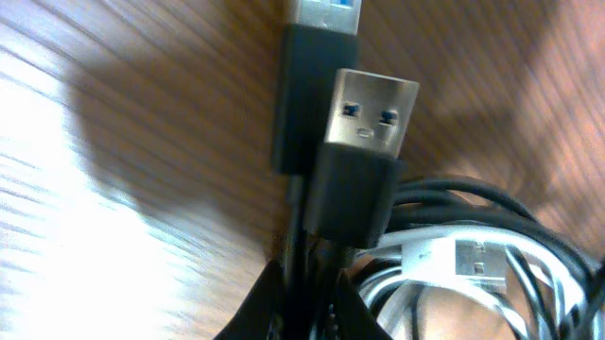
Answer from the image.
(1) how much do we translate the arm in the plane at right angles to the fingers to target the silver USB plug at column 372, row 97
Report lengths in m.
Solution: right by 0.01; up by 0.06
